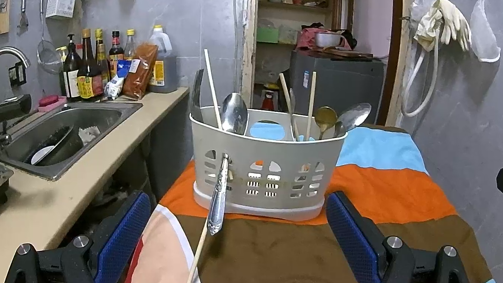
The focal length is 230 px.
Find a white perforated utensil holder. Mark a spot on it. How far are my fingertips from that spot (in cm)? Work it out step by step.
Where the fingertips would meet: pixel (235, 190), depth ≈ 13.1 cm
White perforated utensil holder: pixel (281, 178), depth ≈ 25.6 cm
Ahead = object depth - fingertip depth = 25.6 - 13.1 = 12.5 cm
Right of the fingertips ≈ 5.2 cm
Down from the fingertips ≈ 2.1 cm
Total distance = √(ahead² + right² + down²) = √(12.5² + 5.2² + 2.1²) = 13.7 cm
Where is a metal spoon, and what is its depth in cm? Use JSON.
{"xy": [326, 118], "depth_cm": 27.0}
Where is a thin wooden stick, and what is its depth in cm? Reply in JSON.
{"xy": [204, 233], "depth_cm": 21.0}
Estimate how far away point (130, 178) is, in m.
0.879
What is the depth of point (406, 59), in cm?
77.4
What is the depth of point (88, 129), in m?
0.686
